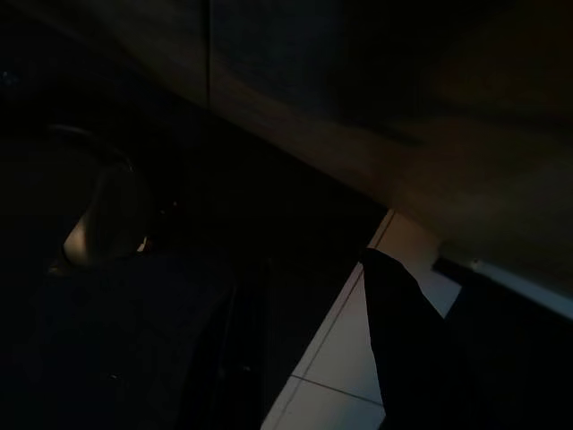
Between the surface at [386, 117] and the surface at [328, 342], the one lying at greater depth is the surface at [328, 342].
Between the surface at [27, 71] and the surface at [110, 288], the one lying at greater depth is the surface at [110, 288].
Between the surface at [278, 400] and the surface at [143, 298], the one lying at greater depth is the surface at [278, 400].
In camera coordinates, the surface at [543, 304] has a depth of 57.6 centimeters.
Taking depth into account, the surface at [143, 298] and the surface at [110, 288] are 6.0 centimeters apart.
